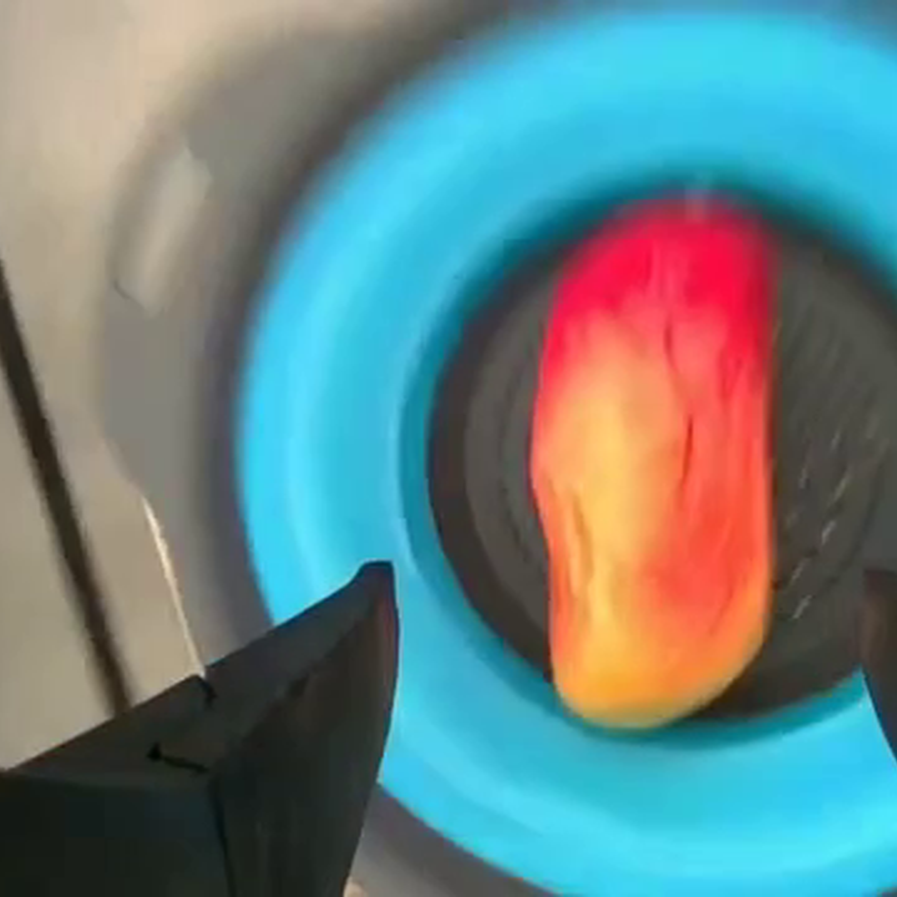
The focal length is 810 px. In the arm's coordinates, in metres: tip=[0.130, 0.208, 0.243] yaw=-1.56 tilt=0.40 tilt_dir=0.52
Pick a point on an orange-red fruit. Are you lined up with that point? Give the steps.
Orange-red fruit: pixel (656, 462)
Spot straight below the gripper: (661, 542)
Gap right in the image ≈ -0.001 m
Gap up in the image ≈ 0.018 m
Image right, in the arm's axes = (cos(yaw), sin(yaw)) = (cos(-1.56), sin(-1.56)) = (0.011, -1.000)
Image up, in the arm's axes = (-sin(yaw), cos(yaw)) = (1.000, 0.011)
Move = gap right × image right + gap up × image up = -0.001 × (0.011, -1.000) + 0.018 × (1.000, 0.011) = (0.018, 0.001) m
Target = tip + move = (0.130, 0.208) + (0.018, 0.001) = (0.148, 0.209) m
Length of the move = √(0.018² + 0.001²) = 0.018 m
Lined up (within 0.02 m)? 0.018 < 0.02, so yes
